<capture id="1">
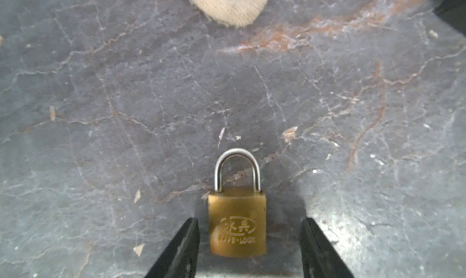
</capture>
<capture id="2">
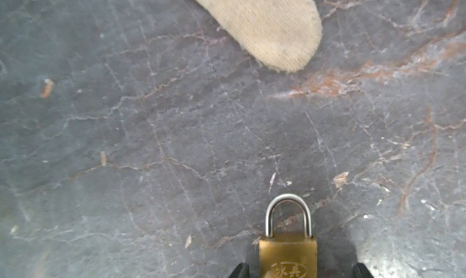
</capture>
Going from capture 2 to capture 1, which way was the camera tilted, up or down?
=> Down
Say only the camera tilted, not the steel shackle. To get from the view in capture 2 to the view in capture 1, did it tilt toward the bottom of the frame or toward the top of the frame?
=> Toward the bottom of the frame
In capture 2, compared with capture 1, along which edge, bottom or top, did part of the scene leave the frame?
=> Bottom
